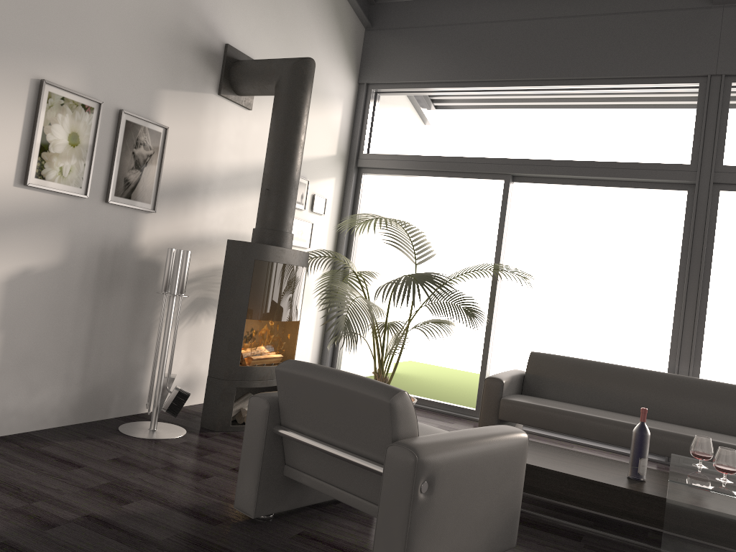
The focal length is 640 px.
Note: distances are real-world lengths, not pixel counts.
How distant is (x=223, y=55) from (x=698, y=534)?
163 inches

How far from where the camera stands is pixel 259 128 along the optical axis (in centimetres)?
513

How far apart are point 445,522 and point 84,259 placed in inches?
103

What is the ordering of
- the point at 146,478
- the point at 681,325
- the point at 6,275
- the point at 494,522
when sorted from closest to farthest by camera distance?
the point at 494,522, the point at 146,478, the point at 6,275, the point at 681,325

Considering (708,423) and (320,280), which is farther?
(320,280)

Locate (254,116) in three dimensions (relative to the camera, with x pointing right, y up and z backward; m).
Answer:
(-0.90, 1.07, -5.06)

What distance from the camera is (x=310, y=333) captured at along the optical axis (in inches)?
242

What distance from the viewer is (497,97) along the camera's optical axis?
758cm

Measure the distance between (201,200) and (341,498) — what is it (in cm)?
271

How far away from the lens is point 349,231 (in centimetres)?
644

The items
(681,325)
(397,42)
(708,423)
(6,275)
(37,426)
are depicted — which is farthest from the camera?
(397,42)

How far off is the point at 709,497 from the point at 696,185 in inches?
112

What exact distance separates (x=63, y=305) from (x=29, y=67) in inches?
52.2

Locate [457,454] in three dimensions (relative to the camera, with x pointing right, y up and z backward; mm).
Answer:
(329, -747, -2342)

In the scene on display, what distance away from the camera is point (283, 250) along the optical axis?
4337 mm

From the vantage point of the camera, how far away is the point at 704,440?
11.0 ft

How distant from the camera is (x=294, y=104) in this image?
4463mm

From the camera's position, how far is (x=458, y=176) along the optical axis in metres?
5.98

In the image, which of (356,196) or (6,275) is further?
(356,196)

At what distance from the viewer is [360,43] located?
645cm

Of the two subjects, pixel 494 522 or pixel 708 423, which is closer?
pixel 494 522

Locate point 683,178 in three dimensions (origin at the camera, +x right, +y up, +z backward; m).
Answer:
(2.52, 0.58, -5.09)

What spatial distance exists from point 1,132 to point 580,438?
4.74 m
